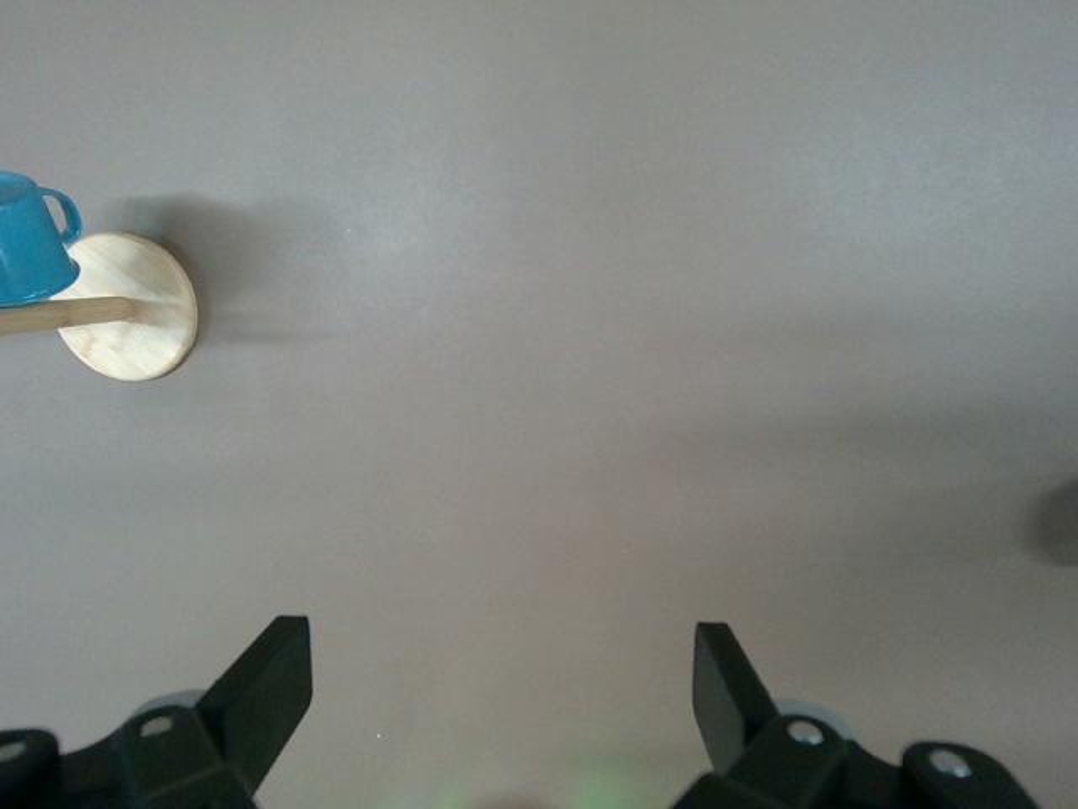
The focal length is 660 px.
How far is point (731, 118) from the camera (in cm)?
52.0
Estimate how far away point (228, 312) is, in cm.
58.1
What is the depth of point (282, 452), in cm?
60.7
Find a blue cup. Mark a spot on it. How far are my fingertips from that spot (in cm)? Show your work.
Where the fingertips would meet: at (503, 658), depth ≈ 16.4 cm
Blue cup: at (39, 268), depth ≈ 44.9 cm
Ahead = object depth - fingertip depth = 44.9 - 16.4 = 28.5 cm
Right of the fingertips ≈ -34.0 cm
Down from the fingertips ≈ -16.1 cm
Total distance = sqrt(ahead^2 + right^2 + down^2) = sqrt(28.5^2 + (-34.0)^2 + (-16.1)^2) = 47.2 cm
